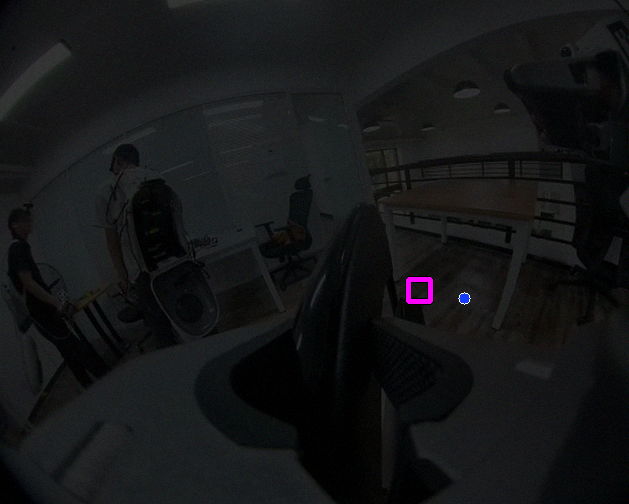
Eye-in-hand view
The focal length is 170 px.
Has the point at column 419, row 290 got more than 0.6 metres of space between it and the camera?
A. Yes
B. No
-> A.
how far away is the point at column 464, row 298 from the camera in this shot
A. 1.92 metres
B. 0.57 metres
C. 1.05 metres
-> C.
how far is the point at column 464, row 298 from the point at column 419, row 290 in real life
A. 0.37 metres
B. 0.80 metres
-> A.
